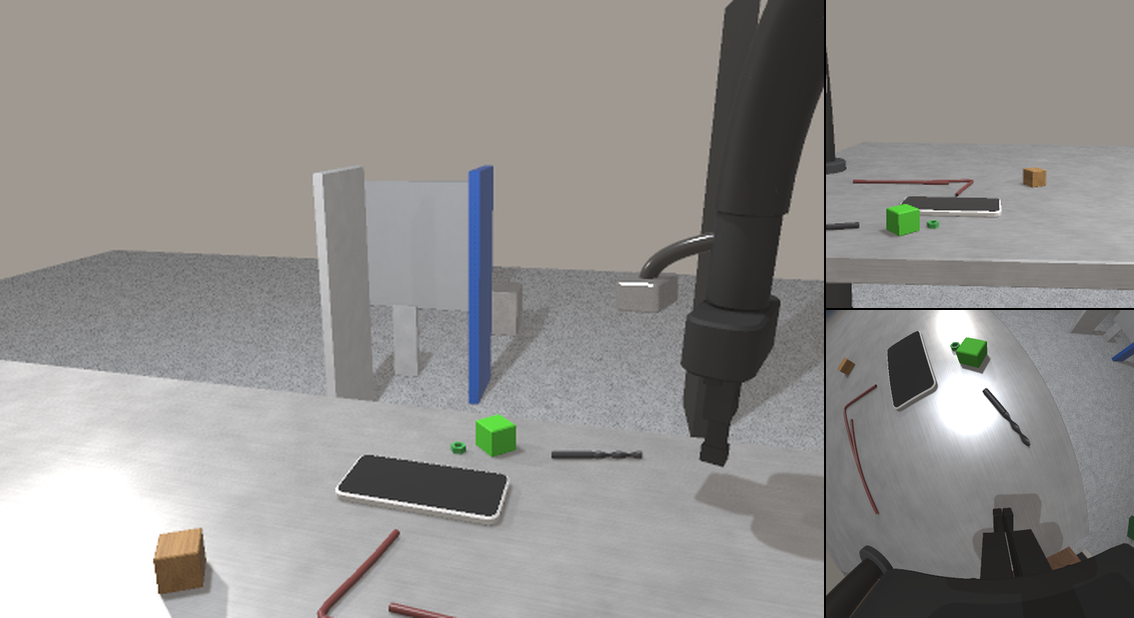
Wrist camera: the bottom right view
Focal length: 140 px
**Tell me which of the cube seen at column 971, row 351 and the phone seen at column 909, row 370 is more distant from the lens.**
the phone

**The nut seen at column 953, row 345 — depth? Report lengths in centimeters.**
14.7 cm

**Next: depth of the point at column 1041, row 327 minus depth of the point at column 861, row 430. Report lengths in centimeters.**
65.5 cm

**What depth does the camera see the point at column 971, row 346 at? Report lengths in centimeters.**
12.1 cm

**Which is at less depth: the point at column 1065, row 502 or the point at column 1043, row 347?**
the point at column 1065, row 502

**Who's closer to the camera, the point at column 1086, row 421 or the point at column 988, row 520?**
the point at column 988, row 520

